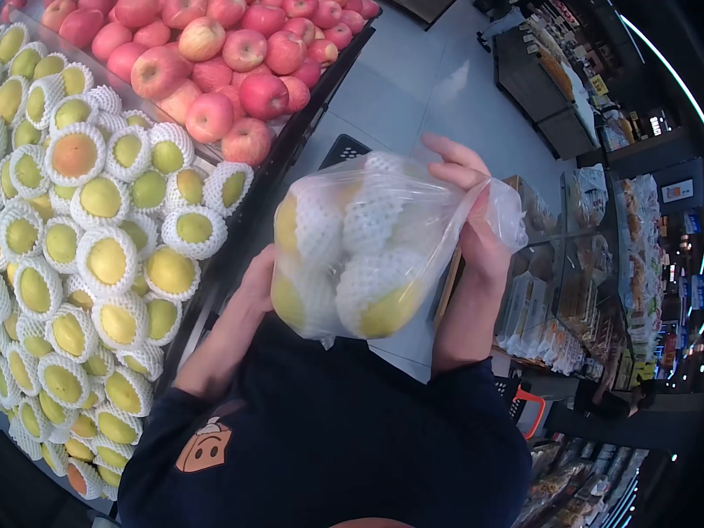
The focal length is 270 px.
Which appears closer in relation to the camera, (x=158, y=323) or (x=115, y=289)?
(x=115, y=289)

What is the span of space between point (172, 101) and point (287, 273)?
1.143ft

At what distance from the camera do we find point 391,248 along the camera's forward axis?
21.5 centimetres

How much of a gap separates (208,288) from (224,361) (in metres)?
0.179

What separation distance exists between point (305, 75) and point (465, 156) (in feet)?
1.410

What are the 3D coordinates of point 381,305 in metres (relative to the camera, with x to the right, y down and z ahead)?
(0.023, 0.033, 0.216)

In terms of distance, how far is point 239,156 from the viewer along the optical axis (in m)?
0.382

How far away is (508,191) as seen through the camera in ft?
0.561

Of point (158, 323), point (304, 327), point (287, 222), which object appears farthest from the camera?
point (158, 323)

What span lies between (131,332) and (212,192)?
242 mm

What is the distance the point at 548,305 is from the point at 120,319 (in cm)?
156.9

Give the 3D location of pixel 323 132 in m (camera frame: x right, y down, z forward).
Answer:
(-0.160, -0.783, 1.489)

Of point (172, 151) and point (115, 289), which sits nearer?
point (115, 289)

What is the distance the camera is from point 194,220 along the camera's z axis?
353mm

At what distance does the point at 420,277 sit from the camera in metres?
0.215

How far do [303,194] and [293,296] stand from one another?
3.76 inches

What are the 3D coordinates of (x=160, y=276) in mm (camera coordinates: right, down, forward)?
(-278, 22, 326)

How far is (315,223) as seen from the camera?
0.715 feet

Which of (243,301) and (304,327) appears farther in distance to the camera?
(243,301)

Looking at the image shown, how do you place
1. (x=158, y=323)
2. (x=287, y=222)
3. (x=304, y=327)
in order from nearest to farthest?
(x=287, y=222)
(x=304, y=327)
(x=158, y=323)

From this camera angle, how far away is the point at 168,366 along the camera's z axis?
35.4 centimetres

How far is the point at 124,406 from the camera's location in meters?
0.276

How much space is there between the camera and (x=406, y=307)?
223 mm
